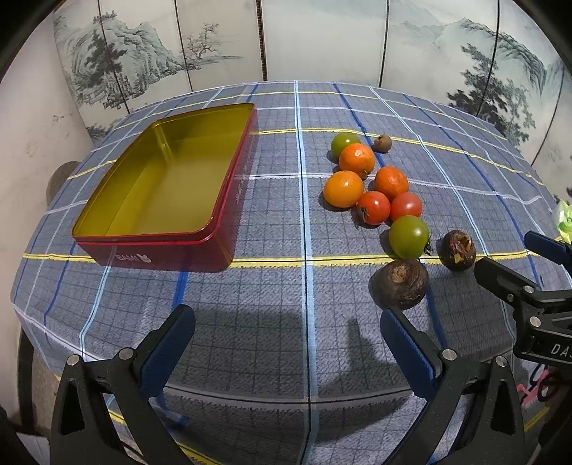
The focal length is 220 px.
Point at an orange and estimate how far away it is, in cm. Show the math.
Position in the image: (342, 191)
Edges: (328, 179), (358, 199)
Apparent span = √((358 - 328)² + (199 - 179)²) = 36 px
Physical span ≈ 3.3 cm
Distance from the camera = focal length · physical span / apparent span = 220 · 3.3 / 36 = 20.2 cm
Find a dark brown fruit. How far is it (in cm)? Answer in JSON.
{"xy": [457, 254], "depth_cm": 15.1}
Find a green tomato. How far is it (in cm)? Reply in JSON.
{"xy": [408, 231], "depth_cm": 15.1}
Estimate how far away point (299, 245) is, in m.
0.185
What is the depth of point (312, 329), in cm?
14.4
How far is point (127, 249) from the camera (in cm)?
14.7
